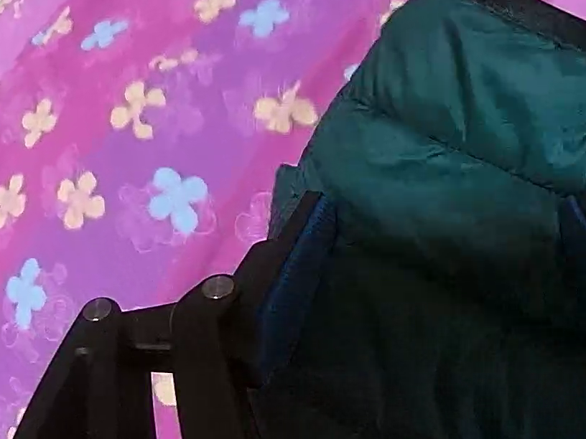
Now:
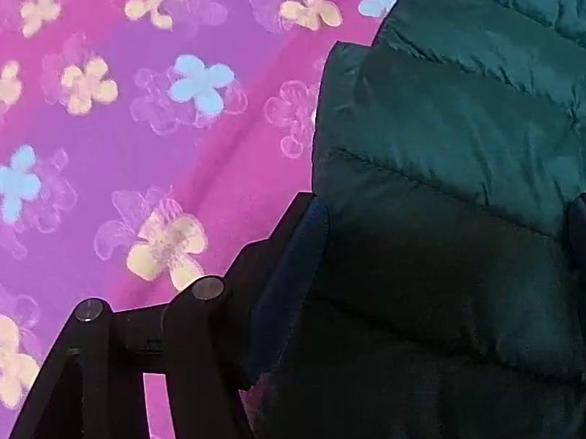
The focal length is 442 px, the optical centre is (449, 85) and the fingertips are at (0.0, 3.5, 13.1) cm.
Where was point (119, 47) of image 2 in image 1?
[106, 160]
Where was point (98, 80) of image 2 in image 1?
[88, 196]
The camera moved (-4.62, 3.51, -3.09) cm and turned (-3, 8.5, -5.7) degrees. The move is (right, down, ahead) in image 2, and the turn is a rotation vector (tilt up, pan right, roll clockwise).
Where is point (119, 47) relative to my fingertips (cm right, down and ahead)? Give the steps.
In image 1: (106, 160)
Lens distortion: too large to triangulate
Depth by eye ≈ 20.4 cm
Right of the camera ≈ -19.2 cm
Down from the camera ≈ -2.2 cm
From the fingertips = (right, down, depth) - fingertips = (-19.2, -2.2, 20.4) - (0.0, 3.5, 13.1) = (-19.2, -5.7, 7.3) cm
Would the fingertips close on that exact spot? no
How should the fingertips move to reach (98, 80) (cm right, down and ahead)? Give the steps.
In image 1: (88, 196)
Lens distortion: too large to triangulate
Depth by eye ≈ 18.7 cm
Right of the camera ≈ -19.4 cm
Down from the camera ≈ -0.2 cm
From the fingertips = (right, down, depth) - fingertips = (-19.4, -0.2, 18.7) - (0.0, 3.5, 13.1) = (-19.4, -3.7, 5.6) cm
Would the fingertips close on that exact spot? no
